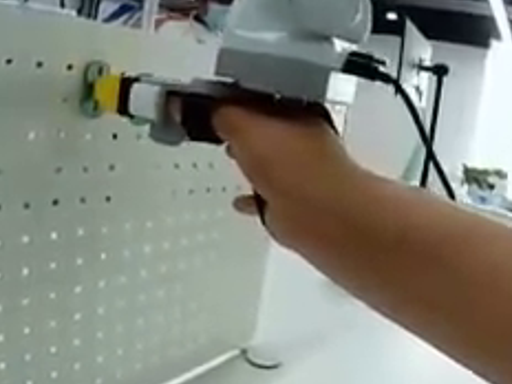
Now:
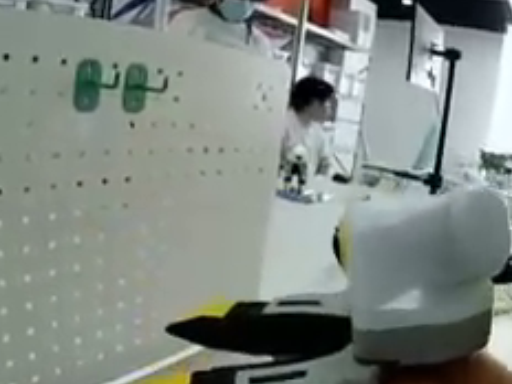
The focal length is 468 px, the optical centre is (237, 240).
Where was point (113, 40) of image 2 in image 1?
[122, 47]
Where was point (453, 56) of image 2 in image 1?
[441, 71]
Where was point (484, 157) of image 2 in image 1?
[467, 172]
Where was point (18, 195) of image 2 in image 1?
[17, 212]
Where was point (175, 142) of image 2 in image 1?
[181, 157]
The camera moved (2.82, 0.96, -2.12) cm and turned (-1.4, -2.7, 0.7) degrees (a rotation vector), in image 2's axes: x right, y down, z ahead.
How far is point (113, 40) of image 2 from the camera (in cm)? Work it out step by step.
Same point in image 1: (122, 47)
Lens distortion: too large to triangulate
Estimated depth ≈ 36.4 cm
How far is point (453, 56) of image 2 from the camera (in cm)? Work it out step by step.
Same point in image 1: (441, 71)
Lens distortion: too large to triangulate
Estimated depth ≈ 195.3 cm
